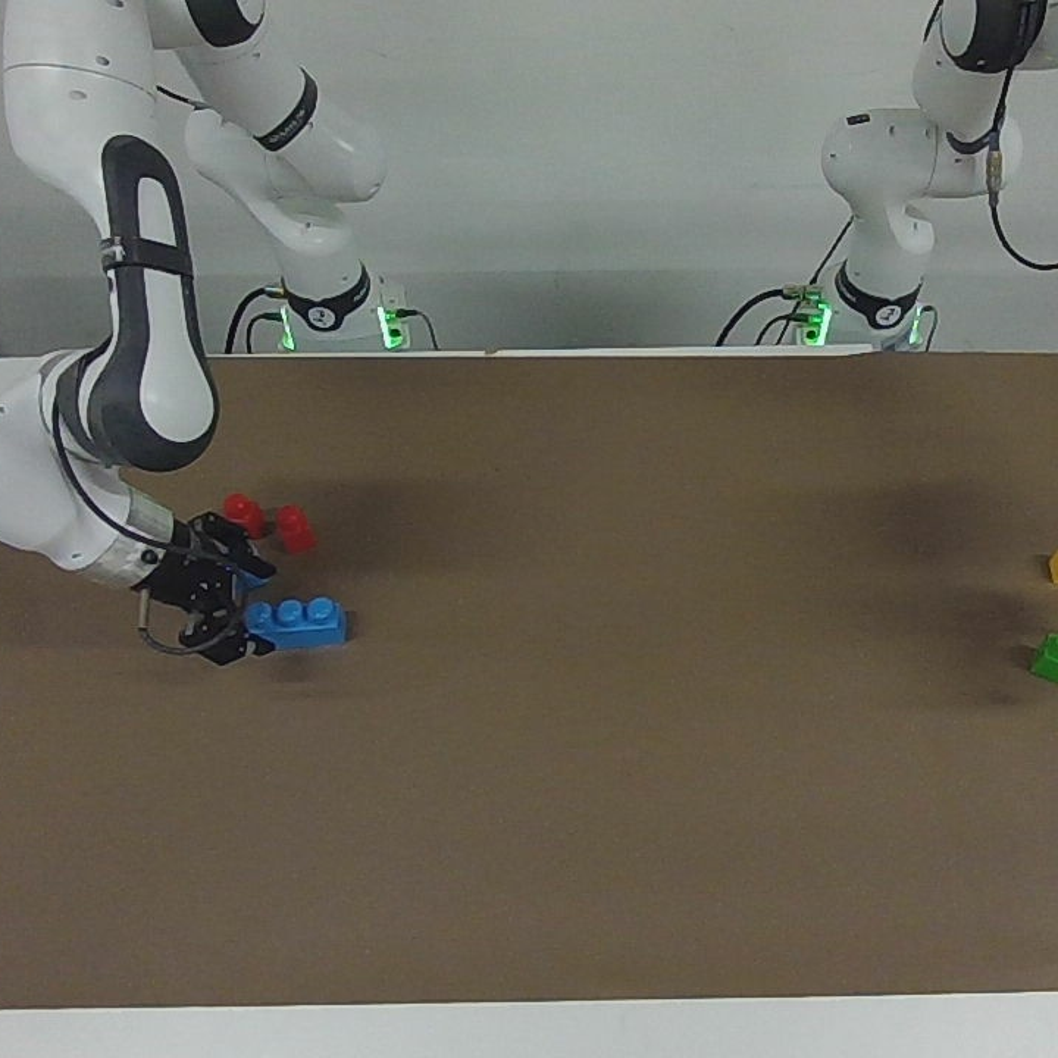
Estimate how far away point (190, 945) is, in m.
0.804
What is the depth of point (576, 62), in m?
1.549
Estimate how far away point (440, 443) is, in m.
1.149
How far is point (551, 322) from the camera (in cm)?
202.1
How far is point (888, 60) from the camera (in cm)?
155.2
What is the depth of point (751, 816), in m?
0.880
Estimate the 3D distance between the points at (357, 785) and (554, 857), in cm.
20.8
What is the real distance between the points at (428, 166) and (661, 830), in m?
1.328
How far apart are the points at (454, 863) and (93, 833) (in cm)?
34.6
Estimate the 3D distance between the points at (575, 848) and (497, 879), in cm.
7.7
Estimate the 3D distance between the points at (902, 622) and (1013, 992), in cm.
37.4
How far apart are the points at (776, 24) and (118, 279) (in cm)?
123.3
